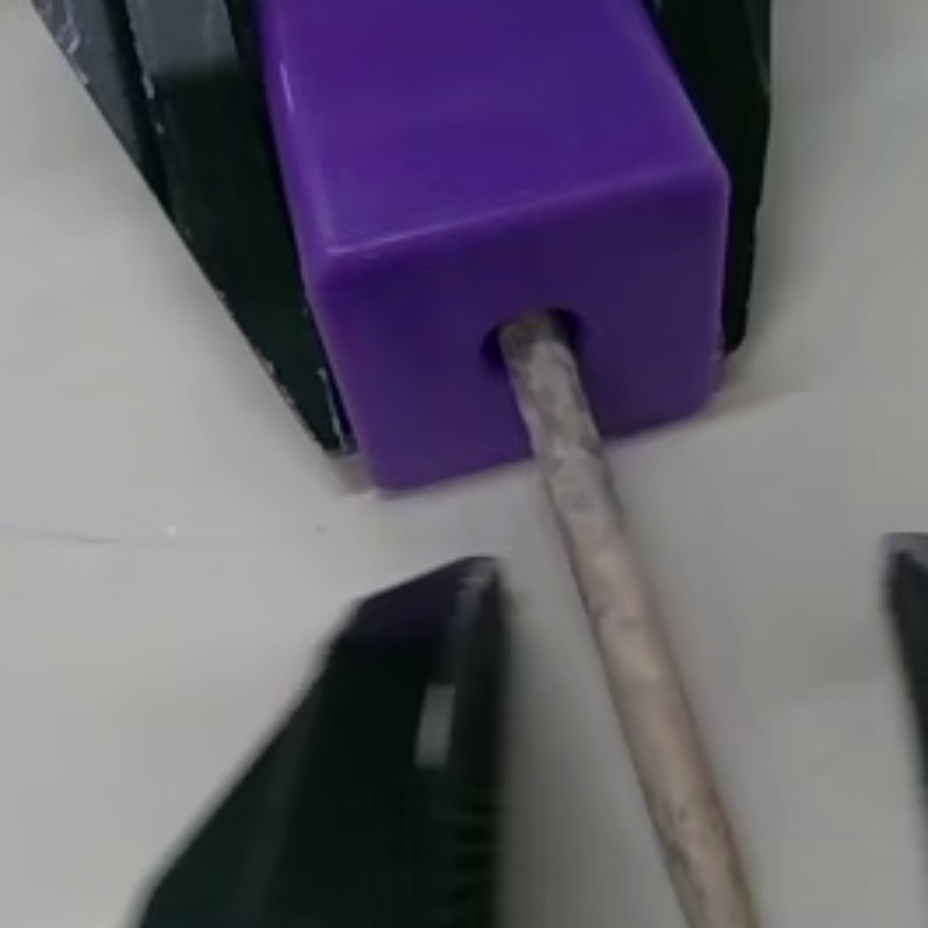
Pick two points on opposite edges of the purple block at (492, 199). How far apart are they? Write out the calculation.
Real span ~ 2.8 cm
Edge pixels: (299, 248), (707, 146)
Apparent span = sqrt((707 - 299)**2 + (248 - 146)**2) = 421 px
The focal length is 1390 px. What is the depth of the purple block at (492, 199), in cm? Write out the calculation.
Distance = focal length * real span / apparent span = 1390 * 2.8 / 421 = 9.2 cm
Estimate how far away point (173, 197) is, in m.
0.098
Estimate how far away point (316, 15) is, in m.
0.102
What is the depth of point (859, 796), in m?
0.093
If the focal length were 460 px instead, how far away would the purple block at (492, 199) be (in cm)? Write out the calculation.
Distance = focal length * real span / apparent span = 460 * 2.8 / 421 = 3.1 cm
